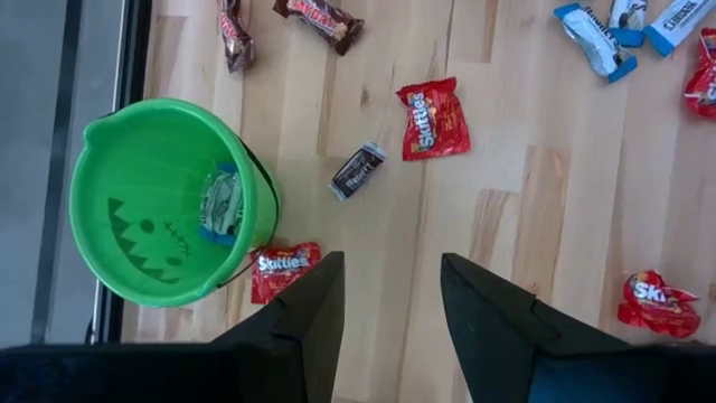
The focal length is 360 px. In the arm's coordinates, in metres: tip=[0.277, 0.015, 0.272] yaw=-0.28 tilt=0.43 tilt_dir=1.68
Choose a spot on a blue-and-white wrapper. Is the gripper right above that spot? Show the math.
Blue-and-white wrapper: pixel (220, 204)
Where the gripper would land: (417, 234)
Gap right in the picture ≈ -0.212 m
Gap up in the picture ≈ 0.034 m
Picture right, in the arm's axes = (cos(yaw), sin(yaw)) = (cos(-0.28), sin(-0.28)) = (0.961, -0.276)
Picture up, in the arm's axes = (-sin(yaw), cos(yaw)) = (0.276, 0.961)
Move = gap right × picture right + gap up × picture up = -0.212 × (0.961, -0.276) + 0.034 × (0.276, 0.961) = (-0.194, 0.091) m
Goal = tip + move = (0.277, 0.015) + (-0.194, 0.091) = (0.083, 0.106) m
Distance to move = √((-0.194)² + 0.091²) = 0.214 m
Lined up (within 0.02 m)? 0.214 ≥ 0.02, so no
